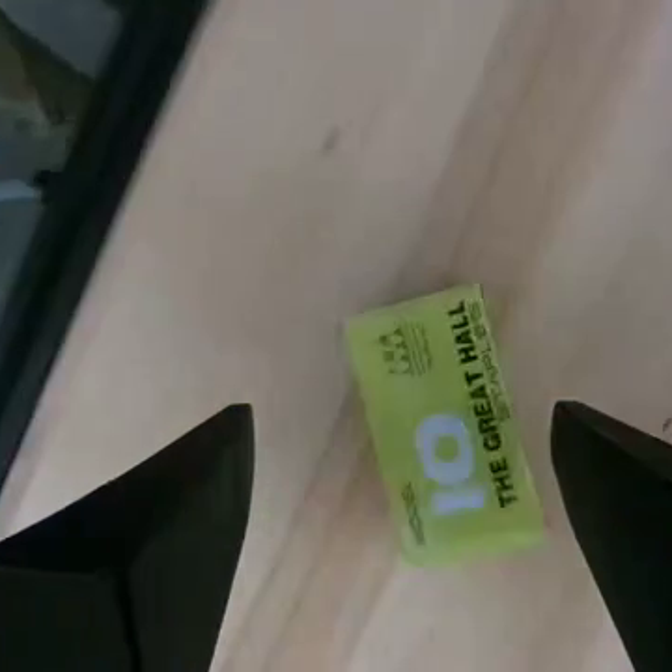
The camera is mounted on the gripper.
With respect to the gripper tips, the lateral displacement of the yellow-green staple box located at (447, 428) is 0.006 m to the right.
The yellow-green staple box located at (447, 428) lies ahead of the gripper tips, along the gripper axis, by 0.008 m.
